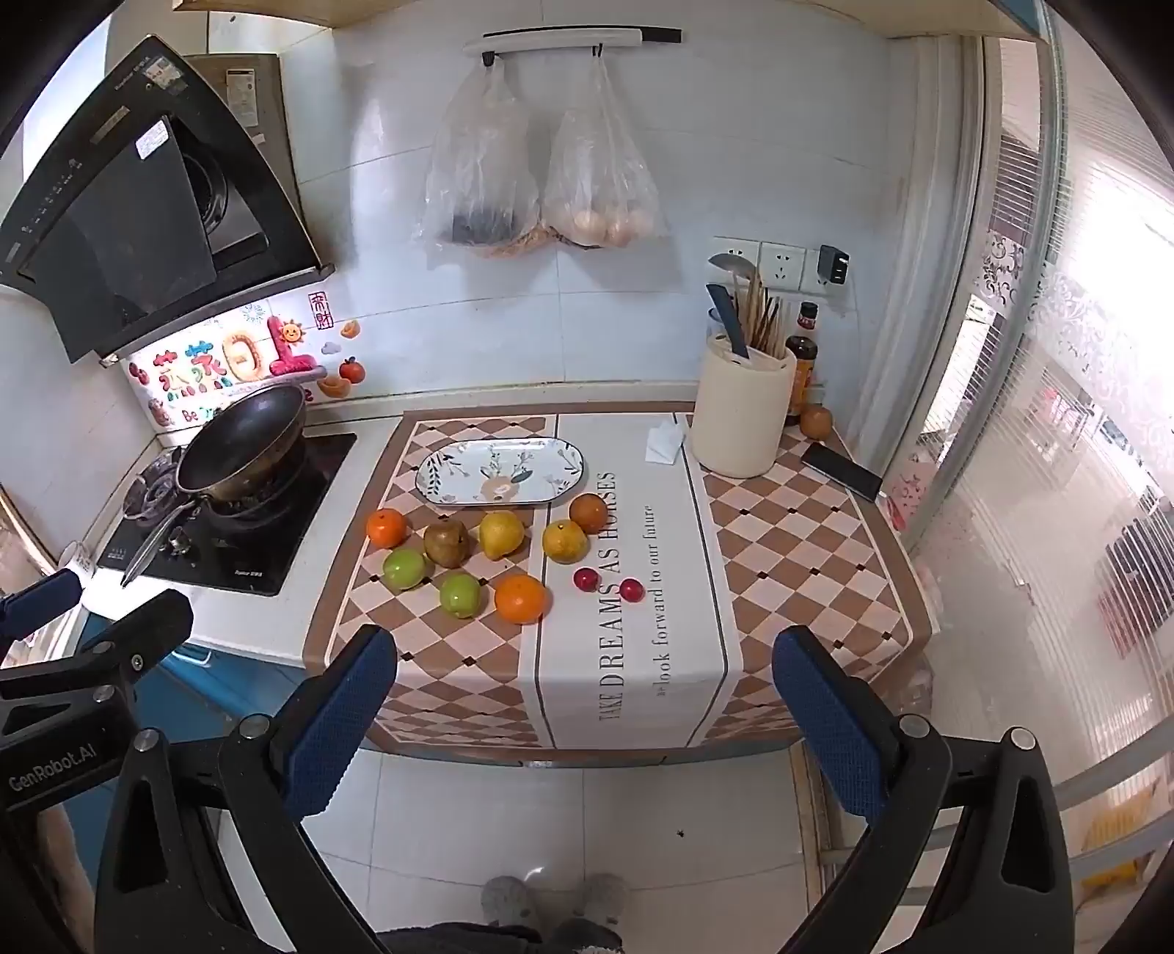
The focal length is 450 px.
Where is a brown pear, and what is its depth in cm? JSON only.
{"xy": [446, 543], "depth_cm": 59.0}
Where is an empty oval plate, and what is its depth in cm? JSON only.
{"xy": [501, 472], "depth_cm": 74.5}
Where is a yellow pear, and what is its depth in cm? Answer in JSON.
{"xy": [501, 534], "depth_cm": 59.9}
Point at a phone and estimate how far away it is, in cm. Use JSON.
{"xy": [841, 472], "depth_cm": 71.6}
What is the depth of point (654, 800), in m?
1.004
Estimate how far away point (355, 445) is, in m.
0.836
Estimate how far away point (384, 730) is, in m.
0.653
